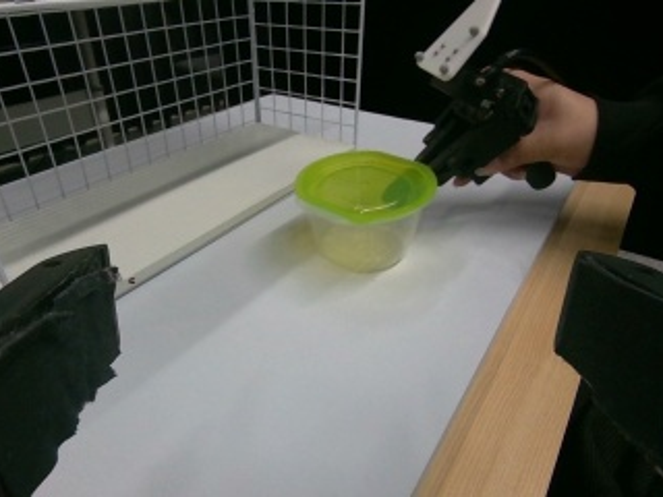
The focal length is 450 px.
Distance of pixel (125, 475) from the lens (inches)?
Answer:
8.0 in
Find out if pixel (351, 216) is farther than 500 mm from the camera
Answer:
no
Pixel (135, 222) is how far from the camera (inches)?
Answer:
14.7 in
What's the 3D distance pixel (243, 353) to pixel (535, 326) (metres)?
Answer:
0.195 m
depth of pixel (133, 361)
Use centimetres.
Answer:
26.1 cm
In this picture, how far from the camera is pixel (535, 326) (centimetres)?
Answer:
31.3 cm
